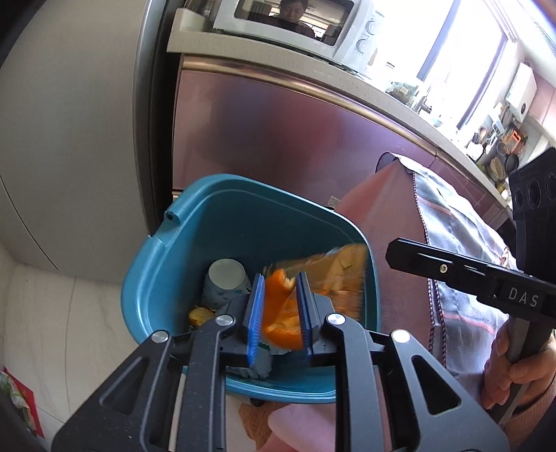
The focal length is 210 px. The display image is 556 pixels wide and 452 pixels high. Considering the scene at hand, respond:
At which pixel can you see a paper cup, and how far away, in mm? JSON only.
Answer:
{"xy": [226, 278], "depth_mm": 276}

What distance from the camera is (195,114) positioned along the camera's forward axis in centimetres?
34.3

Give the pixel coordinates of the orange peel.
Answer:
(278,309)

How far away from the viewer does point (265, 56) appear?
280 mm

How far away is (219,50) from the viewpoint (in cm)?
25.5

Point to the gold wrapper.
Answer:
[341,274]

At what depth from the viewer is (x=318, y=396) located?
4.08 inches

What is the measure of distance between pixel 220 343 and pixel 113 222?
0.473 metres

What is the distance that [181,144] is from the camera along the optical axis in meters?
0.385

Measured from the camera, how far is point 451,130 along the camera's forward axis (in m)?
1.017

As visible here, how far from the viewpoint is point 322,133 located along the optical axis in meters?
0.418

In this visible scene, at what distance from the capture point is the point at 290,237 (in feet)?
0.822

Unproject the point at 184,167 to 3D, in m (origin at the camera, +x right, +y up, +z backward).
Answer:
(-0.214, 0.127, -0.430)

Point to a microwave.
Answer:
(295, 24)

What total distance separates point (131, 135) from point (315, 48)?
0.481 m

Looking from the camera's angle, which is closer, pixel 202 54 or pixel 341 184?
pixel 202 54

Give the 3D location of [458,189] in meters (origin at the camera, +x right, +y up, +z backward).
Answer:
(0.754, 0.148, -0.664)

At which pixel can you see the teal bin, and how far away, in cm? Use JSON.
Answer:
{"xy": [195, 243], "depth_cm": 21.2}

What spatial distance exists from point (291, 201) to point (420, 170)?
0.241m

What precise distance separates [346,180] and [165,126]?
0.462 metres

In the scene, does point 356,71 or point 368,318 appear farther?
point 356,71

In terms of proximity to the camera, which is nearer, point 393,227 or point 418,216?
point 418,216
